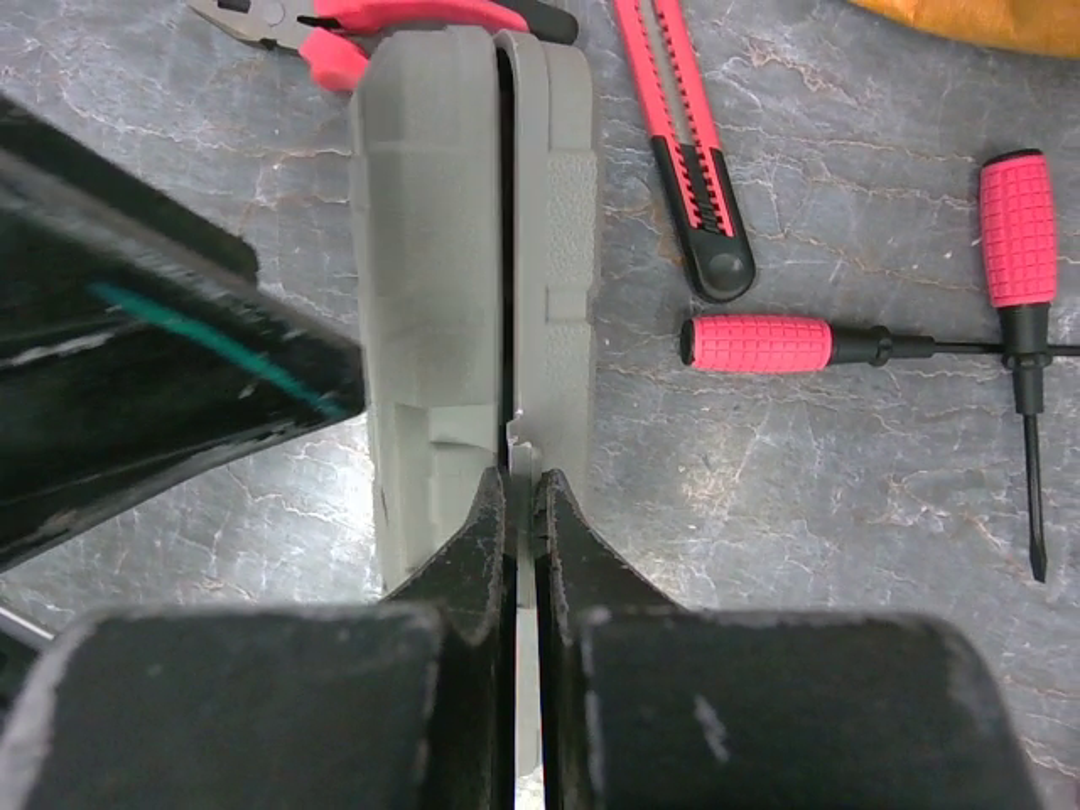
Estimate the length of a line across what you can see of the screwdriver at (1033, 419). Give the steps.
True span ≈ 16.4 cm
Endpoints: (1011, 153), (1046, 565)
Span in pixels = √((1046 - 1011)² + (565 - 153)²) = 413 px
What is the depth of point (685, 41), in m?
0.25
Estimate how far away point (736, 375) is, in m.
0.28
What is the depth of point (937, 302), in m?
0.26
